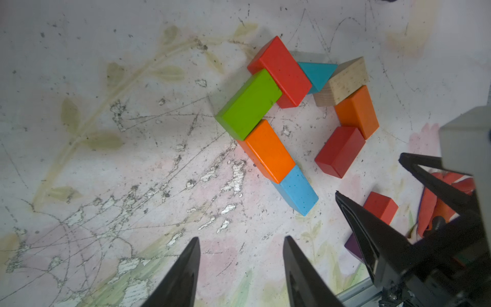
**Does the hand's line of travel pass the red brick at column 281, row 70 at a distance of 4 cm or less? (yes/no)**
No

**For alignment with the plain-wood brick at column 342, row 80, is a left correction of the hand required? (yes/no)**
No

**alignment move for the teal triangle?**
8.0 cm to the right, 7.2 cm up

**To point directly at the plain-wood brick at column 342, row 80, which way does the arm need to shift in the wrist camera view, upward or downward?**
Up

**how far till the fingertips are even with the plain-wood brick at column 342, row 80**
Approximately 14.5 cm

